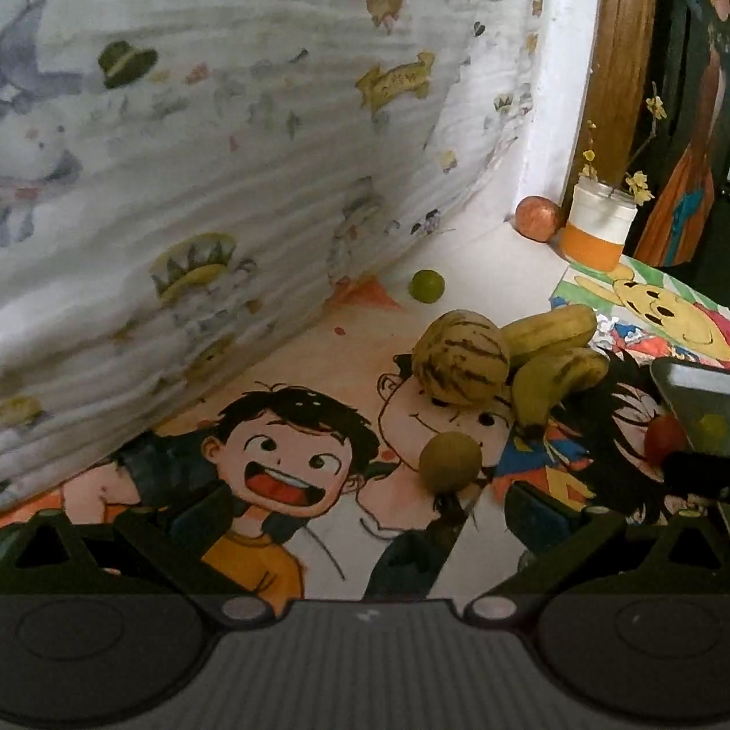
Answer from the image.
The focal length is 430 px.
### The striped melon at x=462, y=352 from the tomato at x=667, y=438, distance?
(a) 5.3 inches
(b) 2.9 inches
(a) 5.3 inches

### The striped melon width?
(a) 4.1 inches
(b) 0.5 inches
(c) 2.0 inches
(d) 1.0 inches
(c) 2.0 inches

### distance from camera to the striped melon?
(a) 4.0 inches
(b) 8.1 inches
(b) 8.1 inches

